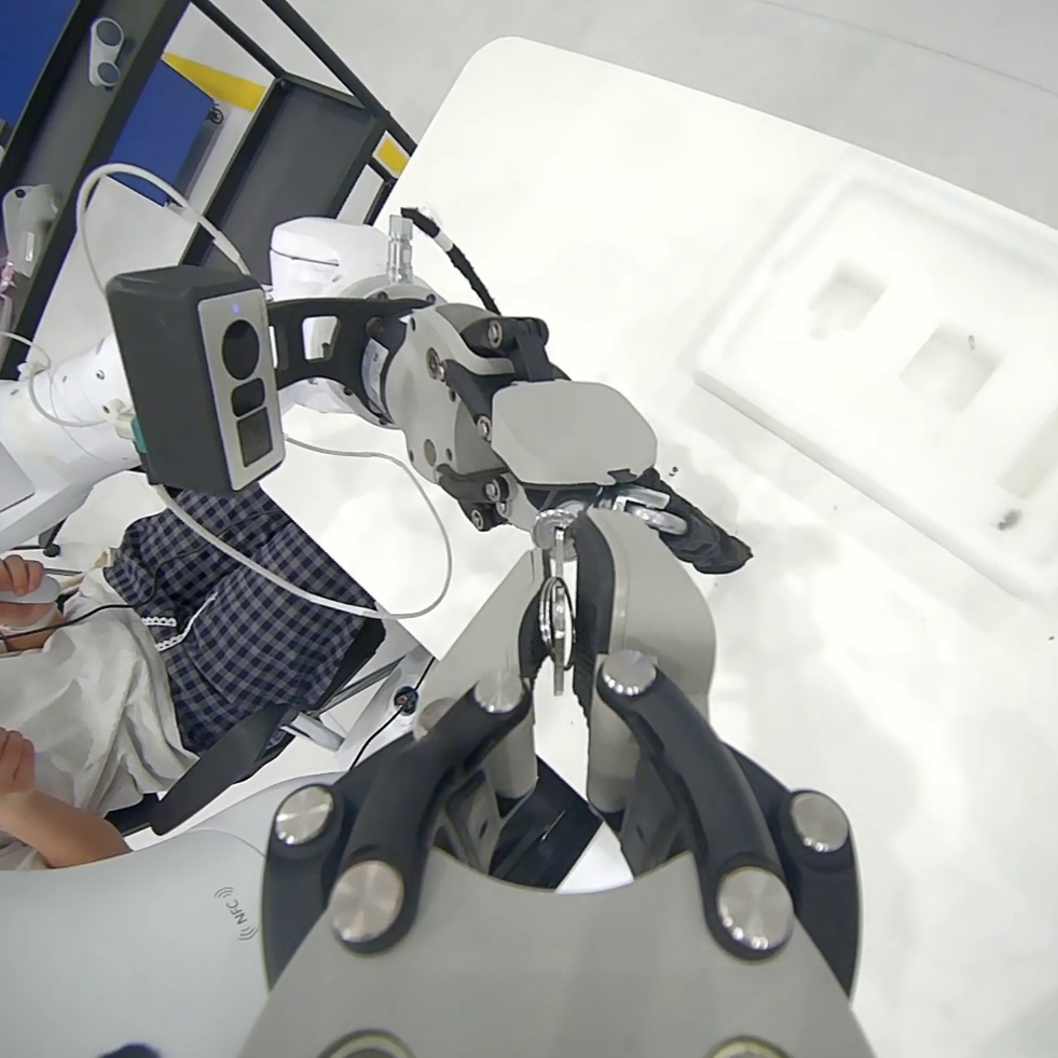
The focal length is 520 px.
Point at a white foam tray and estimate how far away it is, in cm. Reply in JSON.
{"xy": [967, 366], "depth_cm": 35.8}
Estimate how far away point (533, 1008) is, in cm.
5.0
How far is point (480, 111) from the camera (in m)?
0.548
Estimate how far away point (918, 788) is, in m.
0.380
